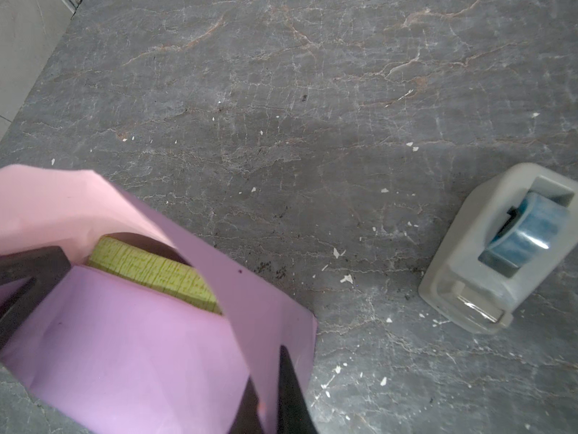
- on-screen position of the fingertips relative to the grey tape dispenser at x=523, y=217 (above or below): below
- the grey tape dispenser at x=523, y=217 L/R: right
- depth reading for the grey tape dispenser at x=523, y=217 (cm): 15.6
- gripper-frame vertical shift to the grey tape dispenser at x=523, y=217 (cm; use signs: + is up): 1.7
